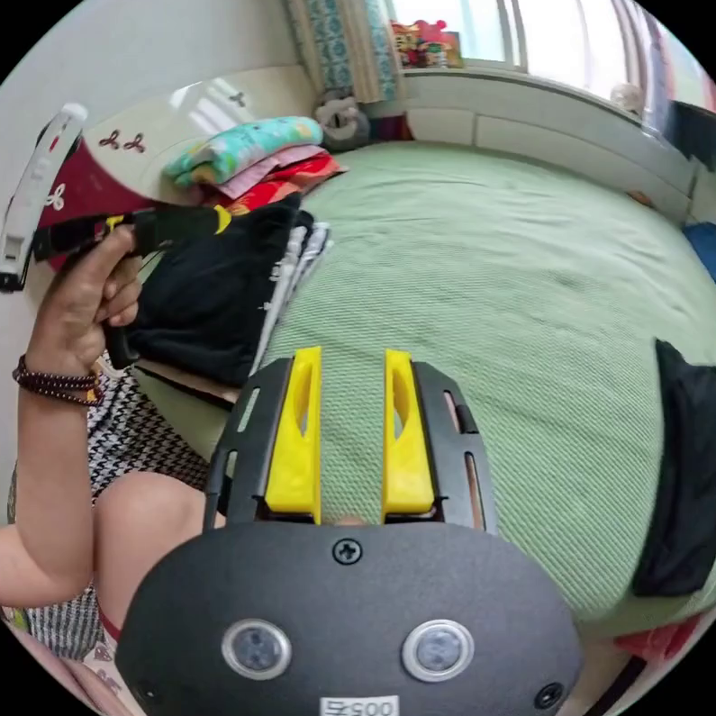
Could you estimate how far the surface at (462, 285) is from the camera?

Roughly 17.5in from the viewpoint.

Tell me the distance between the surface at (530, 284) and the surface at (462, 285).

Looks like 5.8in.

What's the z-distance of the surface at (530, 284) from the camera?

I'd estimate 16.6in.

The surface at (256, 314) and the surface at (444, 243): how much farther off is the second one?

The surface at (444, 243) sits 5.2in further back.

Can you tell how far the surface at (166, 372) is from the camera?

Maybe 14.9in.

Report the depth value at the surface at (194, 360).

About 14.5in from the camera.

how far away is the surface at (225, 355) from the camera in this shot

The surface at (225, 355) sits about 14.9in away.

